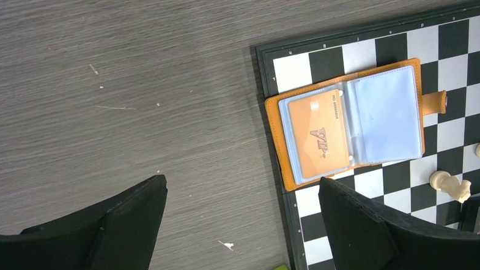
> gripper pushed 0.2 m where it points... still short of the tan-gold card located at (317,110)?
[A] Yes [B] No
B
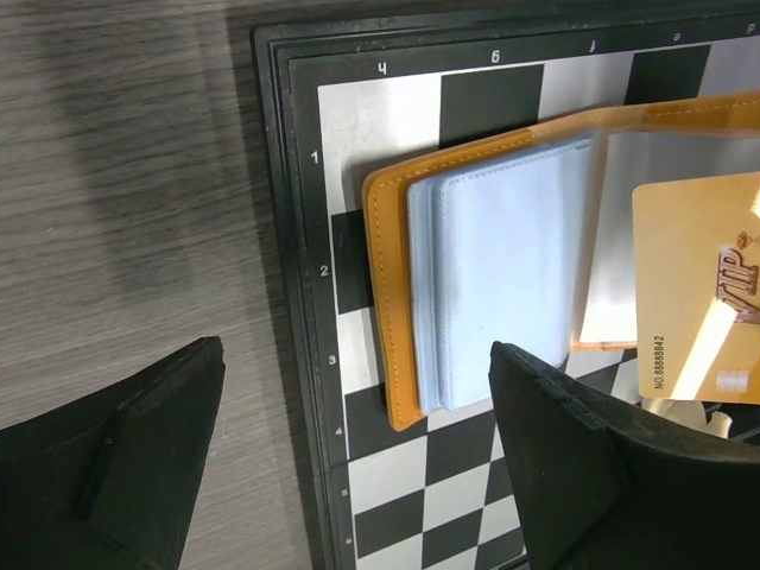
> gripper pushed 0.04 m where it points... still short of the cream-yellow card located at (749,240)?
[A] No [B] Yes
A
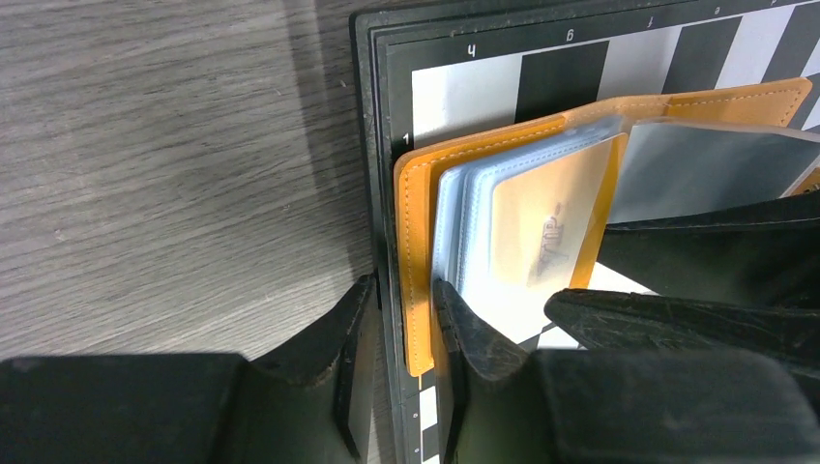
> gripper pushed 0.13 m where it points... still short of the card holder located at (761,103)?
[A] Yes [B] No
B
